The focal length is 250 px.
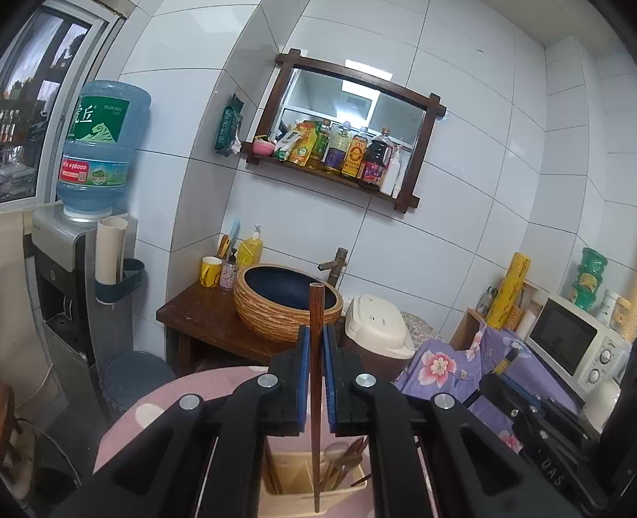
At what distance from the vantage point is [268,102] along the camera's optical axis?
92.7cm

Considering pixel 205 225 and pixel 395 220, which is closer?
pixel 205 225

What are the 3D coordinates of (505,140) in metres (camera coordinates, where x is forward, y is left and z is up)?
(0.927, -0.959, 0.614)

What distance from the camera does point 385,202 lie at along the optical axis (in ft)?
3.43

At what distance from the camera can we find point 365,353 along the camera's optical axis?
667mm

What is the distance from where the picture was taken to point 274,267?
1.01m

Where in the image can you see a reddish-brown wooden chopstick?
[316, 320]

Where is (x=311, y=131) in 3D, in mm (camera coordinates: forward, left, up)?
(906, 27, 503)

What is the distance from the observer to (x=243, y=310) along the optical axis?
75.0 centimetres

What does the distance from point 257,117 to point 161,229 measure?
637 mm

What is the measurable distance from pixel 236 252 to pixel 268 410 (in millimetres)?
1039

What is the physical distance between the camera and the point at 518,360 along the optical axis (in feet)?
2.23

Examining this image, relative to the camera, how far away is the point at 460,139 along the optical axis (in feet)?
3.12

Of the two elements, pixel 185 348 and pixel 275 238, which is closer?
pixel 185 348

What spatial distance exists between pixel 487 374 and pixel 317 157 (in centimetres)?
94.3

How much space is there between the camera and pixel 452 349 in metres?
0.86

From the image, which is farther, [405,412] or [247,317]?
[247,317]

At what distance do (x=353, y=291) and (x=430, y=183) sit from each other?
60.6cm

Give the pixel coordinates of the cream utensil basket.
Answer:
(291, 502)
